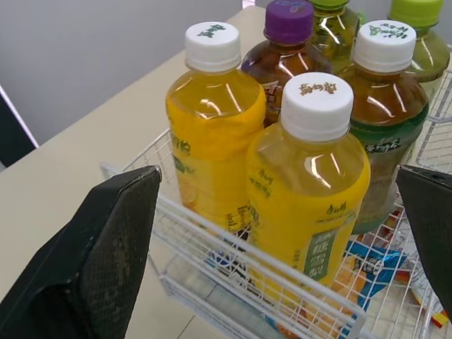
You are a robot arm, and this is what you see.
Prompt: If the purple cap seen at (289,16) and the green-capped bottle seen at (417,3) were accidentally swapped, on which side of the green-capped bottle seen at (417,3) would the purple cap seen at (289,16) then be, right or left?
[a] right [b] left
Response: a

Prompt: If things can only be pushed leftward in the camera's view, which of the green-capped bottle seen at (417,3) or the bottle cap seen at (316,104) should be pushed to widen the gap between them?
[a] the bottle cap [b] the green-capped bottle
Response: a

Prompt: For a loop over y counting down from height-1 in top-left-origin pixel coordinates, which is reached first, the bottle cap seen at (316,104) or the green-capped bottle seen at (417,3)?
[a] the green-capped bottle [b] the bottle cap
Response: b

